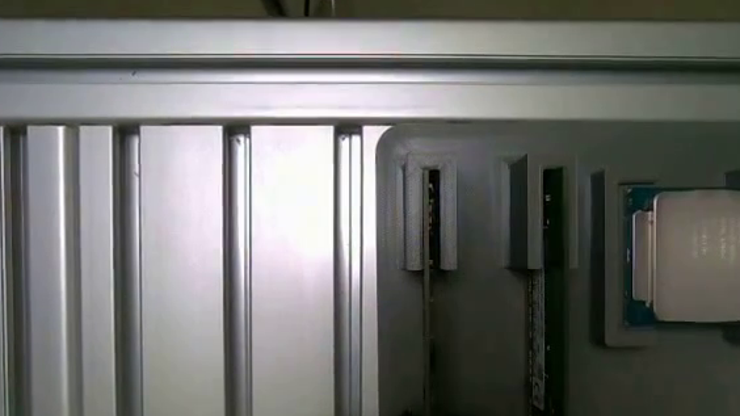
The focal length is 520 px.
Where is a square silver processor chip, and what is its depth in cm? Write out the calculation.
Location: (709, 263)
Edges: (708, 189), (708, 322)
Apparent span = 322 - 189 = 133 px
Actual span ≈ 4.2 cm
Distance = focal length × actual span / apparent span = 520 × 4.2 / 133 = 16.4 cm
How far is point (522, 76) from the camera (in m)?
0.183
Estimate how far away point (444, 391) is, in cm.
17.5
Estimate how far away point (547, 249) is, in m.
0.156
